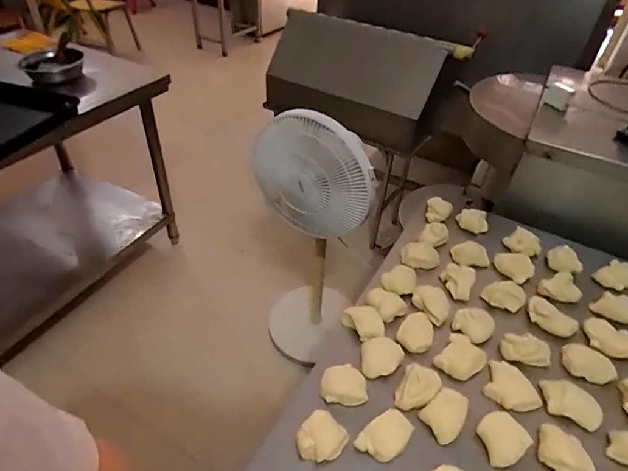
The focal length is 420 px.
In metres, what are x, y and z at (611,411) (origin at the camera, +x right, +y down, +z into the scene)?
(0.450, 0.267, 0.633)

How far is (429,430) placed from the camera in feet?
1.907

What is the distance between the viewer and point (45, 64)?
66.26 inches

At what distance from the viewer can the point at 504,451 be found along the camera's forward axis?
1.819 feet

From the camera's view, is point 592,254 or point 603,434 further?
point 592,254

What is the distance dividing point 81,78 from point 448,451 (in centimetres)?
179.4

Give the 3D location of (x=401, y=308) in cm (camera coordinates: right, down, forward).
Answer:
(15.2, 12.6, 72.4)

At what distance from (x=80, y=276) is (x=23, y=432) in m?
1.698

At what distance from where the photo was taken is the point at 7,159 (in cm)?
112.7

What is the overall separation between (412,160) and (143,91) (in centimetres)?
127.2

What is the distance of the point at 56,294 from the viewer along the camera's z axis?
1.742 meters

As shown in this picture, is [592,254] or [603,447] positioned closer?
[603,447]

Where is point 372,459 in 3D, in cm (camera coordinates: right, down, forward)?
(7.8, 29.6, 55.3)

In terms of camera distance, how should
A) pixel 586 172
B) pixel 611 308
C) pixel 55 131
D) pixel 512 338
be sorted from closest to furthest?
pixel 512 338 → pixel 611 308 → pixel 586 172 → pixel 55 131

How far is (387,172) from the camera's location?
190.9 cm

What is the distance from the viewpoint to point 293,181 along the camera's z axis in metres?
1.091

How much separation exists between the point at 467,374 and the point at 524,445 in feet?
0.400

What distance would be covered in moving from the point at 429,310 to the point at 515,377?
172 millimetres

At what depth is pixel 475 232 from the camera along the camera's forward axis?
908 mm

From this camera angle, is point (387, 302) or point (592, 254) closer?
point (387, 302)

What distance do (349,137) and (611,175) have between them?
58.2cm

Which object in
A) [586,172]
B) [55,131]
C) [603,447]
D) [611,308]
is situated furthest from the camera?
[55,131]

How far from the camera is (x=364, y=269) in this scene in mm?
2213
